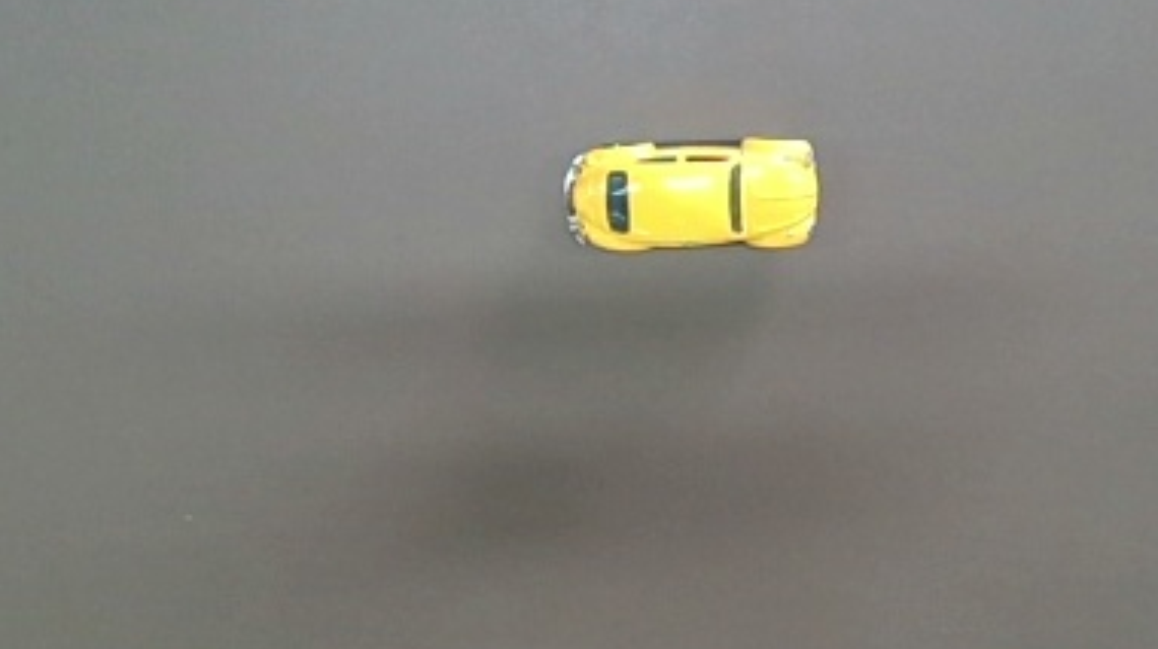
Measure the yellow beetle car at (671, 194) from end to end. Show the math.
Real size ≈ 10.8 cm
Endpoints: (565, 197), (818, 192)
Size in pixels = √((818 - 565)² + (197 - 192)²) = 253 px
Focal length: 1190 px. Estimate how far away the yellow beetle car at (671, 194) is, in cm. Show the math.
Depth = focal length × real size / size in pixels = 1190 × 10.8 / 253 = 50.8 cm
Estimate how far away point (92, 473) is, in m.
0.540
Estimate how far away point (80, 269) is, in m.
0.525
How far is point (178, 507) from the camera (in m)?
0.544
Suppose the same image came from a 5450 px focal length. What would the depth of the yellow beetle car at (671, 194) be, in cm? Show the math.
Depth = focal length × real size / size in pixels = 5450 × 10.8 / 253 = 232.6 cm
